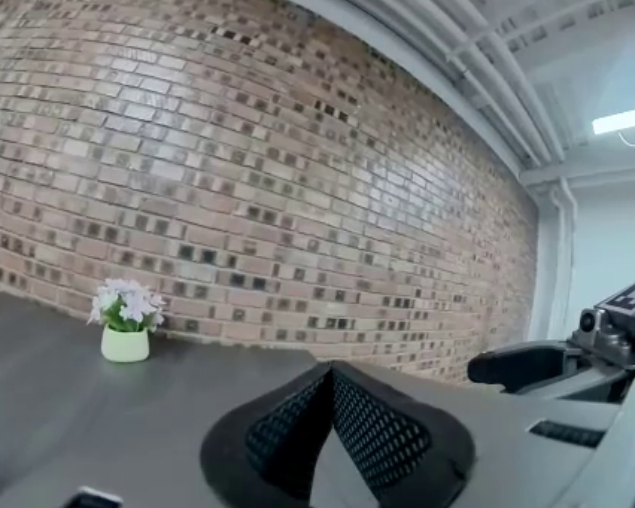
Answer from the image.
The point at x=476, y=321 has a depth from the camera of 141.4 centimeters.
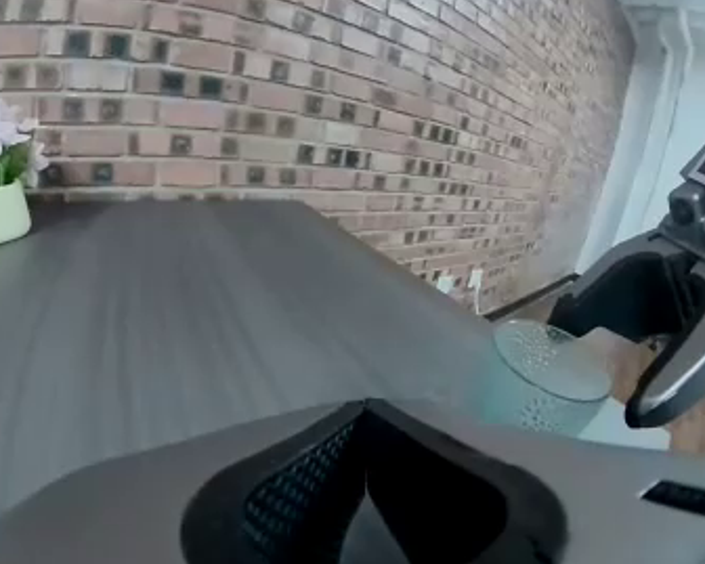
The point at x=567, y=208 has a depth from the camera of 191.6 centimeters.
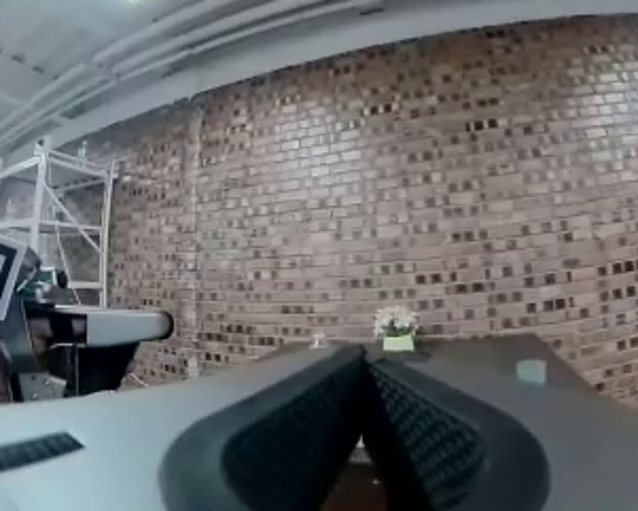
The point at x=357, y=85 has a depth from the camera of 157.7 centimeters.
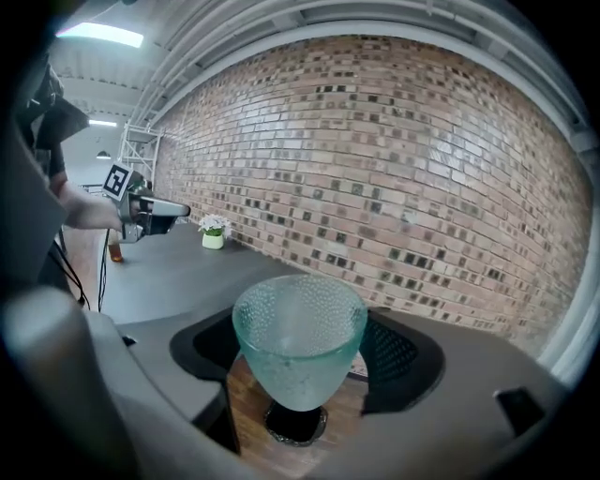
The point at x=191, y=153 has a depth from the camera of 105.0 centimeters.
